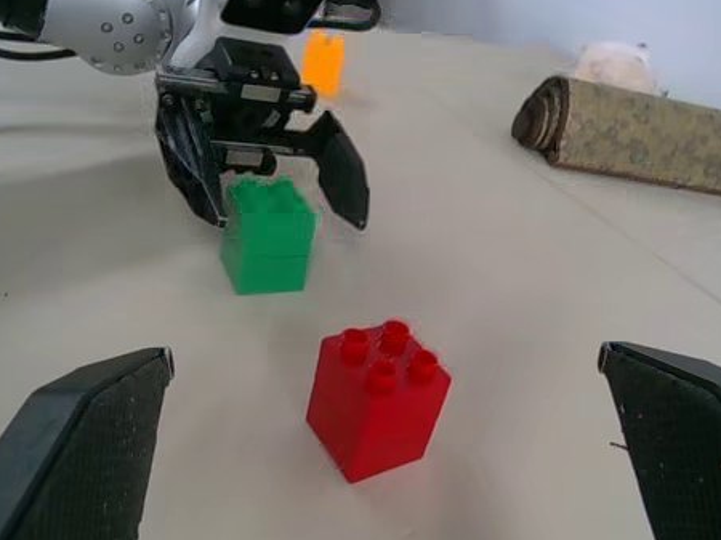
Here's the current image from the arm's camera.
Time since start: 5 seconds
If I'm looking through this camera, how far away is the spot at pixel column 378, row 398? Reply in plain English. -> 178 millimetres or so.
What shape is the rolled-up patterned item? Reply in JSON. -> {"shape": "cylinder"}
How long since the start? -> It has been 5 seconds since the start.
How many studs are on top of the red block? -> Four studs
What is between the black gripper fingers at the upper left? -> It is a green toy block with studs on top.
